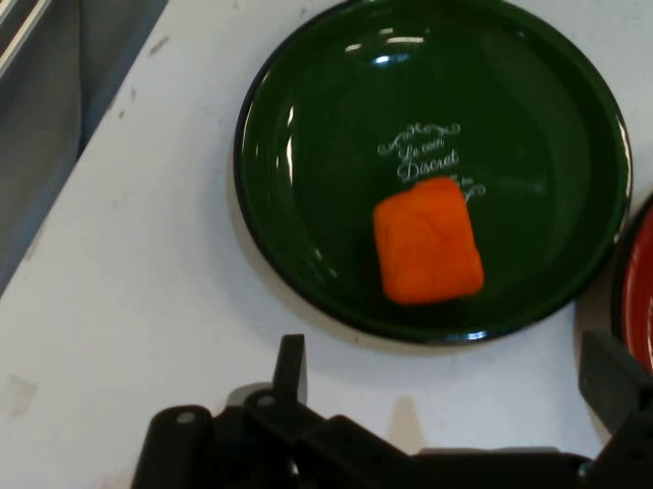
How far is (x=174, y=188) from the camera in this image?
38.4cm

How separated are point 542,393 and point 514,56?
8.26 inches

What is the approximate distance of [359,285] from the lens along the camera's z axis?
351 mm

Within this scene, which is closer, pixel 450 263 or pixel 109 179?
pixel 450 263

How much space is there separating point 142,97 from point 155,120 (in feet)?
0.069

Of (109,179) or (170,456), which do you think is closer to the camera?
(170,456)

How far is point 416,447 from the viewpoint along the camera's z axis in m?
0.324

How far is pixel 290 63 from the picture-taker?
0.387m

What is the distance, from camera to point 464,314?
0.330 m

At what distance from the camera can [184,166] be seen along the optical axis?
1.278 ft

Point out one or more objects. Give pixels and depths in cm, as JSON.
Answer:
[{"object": "orange block", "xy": [429, 254], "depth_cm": 31.0}, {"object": "red plate", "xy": [638, 295], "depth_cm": 31.3}, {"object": "green plate", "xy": [327, 153], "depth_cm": 38.7}]

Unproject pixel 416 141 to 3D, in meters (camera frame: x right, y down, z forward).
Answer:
(0.057, -0.065, 0.390)

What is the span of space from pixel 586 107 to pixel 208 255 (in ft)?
0.798

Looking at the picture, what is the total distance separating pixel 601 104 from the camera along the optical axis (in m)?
0.367

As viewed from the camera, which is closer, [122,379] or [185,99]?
[122,379]

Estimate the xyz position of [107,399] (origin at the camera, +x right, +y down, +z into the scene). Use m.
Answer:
(-0.119, 0.085, 0.337)

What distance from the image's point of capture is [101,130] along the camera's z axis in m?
0.401

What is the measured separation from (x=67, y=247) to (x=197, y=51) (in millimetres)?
158
